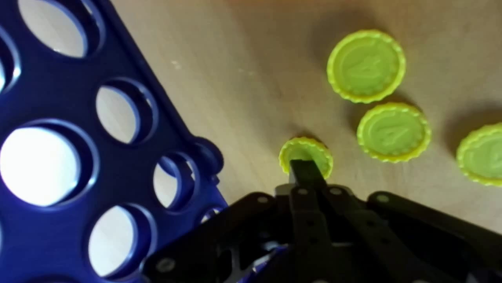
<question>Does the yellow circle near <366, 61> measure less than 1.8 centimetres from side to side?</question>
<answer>no</answer>
